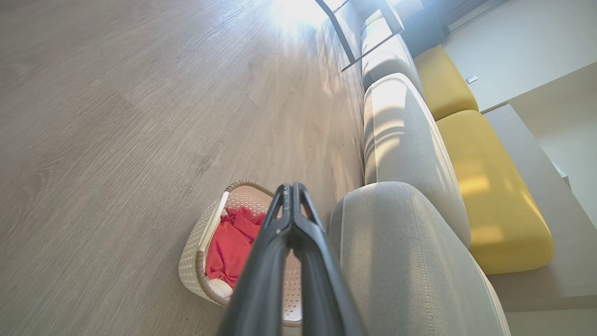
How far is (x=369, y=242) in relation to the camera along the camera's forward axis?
62.2cm

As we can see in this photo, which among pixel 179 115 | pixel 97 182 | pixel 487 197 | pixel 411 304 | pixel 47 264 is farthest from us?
pixel 487 197

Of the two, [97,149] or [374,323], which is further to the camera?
[374,323]

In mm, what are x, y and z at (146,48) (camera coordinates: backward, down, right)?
(-598, -298, -402)

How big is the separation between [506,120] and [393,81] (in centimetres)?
116.8

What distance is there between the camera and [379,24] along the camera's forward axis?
2.54m

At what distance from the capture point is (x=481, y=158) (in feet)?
4.79

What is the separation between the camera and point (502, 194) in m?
1.24

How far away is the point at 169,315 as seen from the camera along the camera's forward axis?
40.9 centimetres

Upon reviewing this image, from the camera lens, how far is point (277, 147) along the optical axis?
0.83 meters

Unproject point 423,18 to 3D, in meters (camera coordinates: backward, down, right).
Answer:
(-2.686, -1.710, 1.531)

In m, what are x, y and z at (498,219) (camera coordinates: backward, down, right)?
(-1.164, 0.316, 1.072)

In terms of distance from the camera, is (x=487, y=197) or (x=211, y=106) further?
(x=487, y=197)

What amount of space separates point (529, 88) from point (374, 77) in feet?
5.14

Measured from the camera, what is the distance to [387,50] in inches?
76.99

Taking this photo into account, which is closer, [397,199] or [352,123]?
[397,199]

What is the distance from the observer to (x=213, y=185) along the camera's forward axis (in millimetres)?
584

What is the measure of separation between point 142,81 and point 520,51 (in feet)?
11.76

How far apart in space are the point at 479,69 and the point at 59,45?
138.54 inches

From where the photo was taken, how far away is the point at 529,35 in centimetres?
245.6

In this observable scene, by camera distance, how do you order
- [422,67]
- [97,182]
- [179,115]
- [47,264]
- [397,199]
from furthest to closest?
1. [422,67]
2. [397,199]
3. [179,115]
4. [97,182]
5. [47,264]

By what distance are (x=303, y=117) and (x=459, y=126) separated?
1.46 metres

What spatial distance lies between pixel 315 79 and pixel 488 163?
1.23 m
